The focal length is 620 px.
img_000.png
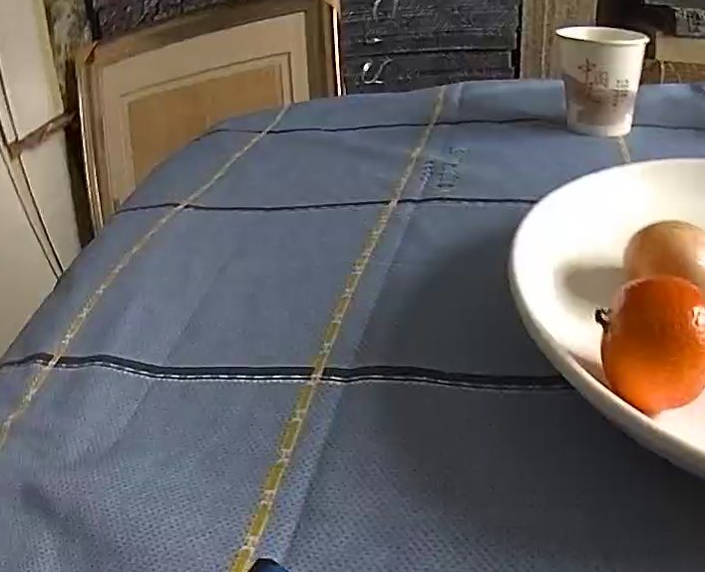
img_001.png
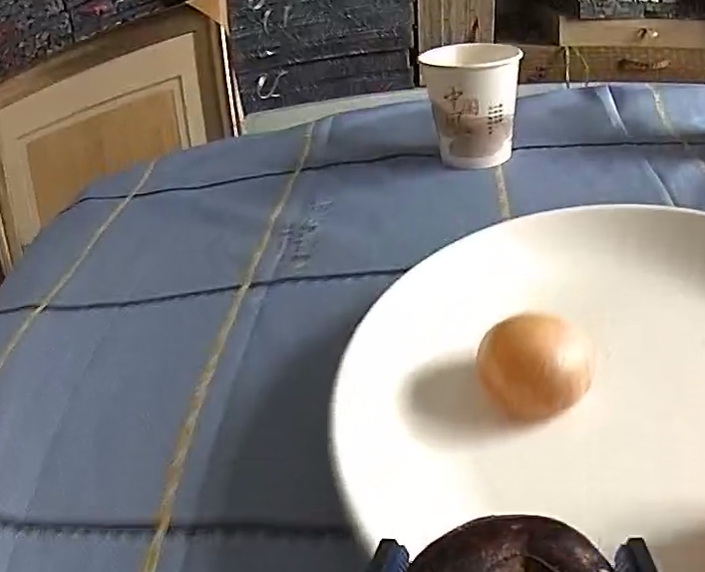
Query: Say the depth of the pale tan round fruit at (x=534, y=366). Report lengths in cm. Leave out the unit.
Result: 21.4
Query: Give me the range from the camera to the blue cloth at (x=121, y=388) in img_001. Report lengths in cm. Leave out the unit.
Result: 31.0
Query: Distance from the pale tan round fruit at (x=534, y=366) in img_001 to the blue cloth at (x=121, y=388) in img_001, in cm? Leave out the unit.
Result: 21.5
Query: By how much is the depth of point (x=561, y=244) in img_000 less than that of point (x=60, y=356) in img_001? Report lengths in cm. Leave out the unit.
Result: 7.1
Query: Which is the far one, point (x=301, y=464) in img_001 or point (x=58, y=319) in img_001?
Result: point (x=58, y=319) in img_001
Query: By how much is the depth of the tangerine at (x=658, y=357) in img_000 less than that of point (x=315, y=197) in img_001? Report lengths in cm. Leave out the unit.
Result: 27.0
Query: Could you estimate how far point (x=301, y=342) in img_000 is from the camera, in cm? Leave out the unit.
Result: 28.3
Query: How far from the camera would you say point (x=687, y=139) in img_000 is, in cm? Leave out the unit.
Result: 43.8
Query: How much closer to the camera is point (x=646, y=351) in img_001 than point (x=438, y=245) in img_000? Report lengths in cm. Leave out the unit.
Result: 9.1
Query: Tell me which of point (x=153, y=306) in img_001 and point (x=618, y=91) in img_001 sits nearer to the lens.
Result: point (x=153, y=306) in img_001
